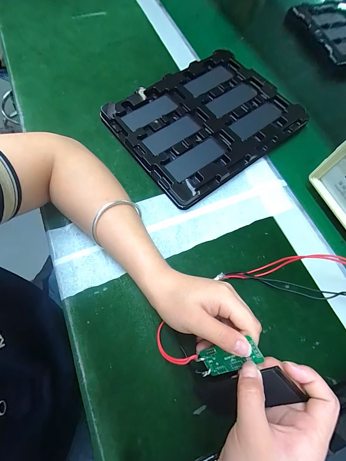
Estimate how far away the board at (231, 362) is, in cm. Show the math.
Edges: (202, 373), (262, 355)
True size ≈ 5.7 cm
Apparent size = sqrt((262 - 202)^2 + (373 - 355)^2) = 63 px
Focal length ≈ 210 px
Distance = focal length * true size / apparent size = 210 * 5.7 / 63 = 19.0 cm
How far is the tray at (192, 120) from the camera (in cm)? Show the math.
Edges: (137, 161), (262, 76)
True size ≈ 25.3 cm
Apparent size = sqrt((262 - 137)^2 + (161 - 76)^2) = 151 px
Distance = focal length * true size / apparent size = 210 * 25.3 / 151 = 35.2 cm
